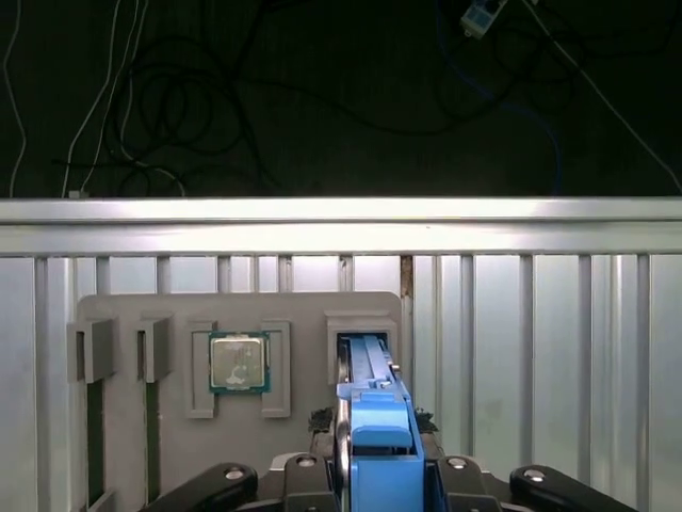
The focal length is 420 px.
[INFO] width of the processor chip: 3 cm
